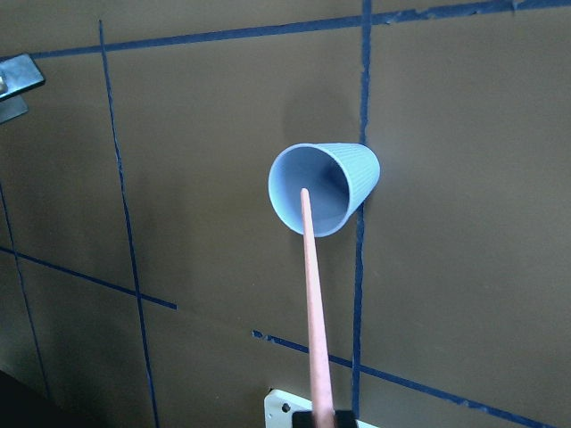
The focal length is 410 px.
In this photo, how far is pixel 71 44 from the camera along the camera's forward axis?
628 mm

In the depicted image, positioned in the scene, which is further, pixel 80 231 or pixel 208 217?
pixel 80 231

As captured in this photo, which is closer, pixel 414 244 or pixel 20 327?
pixel 414 244

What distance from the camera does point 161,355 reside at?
0.72m

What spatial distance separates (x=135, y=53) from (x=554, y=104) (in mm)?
501

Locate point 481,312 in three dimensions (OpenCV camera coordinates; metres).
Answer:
(0.195, 0.100, 0.414)

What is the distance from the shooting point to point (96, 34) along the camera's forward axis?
59.5 cm

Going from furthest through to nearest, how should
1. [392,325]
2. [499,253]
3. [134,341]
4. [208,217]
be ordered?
[134,341] > [208,217] > [392,325] > [499,253]

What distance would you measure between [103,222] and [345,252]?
17.57 inches

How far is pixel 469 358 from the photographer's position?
0.43 metres

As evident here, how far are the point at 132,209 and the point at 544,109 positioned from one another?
564mm

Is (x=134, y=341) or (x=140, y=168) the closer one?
(x=140, y=168)

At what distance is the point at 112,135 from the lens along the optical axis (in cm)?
63.4

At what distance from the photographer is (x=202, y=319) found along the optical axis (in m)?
0.64

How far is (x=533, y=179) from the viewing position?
0.36 m

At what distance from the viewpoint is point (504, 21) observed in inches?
13.40

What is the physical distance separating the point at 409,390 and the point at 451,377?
0.182 ft

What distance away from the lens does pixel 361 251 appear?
465mm

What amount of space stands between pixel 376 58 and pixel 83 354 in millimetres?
829

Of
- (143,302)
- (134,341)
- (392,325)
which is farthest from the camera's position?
(134,341)

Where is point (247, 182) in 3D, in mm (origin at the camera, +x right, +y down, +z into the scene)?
(-50, -39, 524)

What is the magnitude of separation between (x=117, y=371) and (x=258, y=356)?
15.03 inches

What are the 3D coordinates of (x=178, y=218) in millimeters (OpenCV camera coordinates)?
(-159, 8, 607)
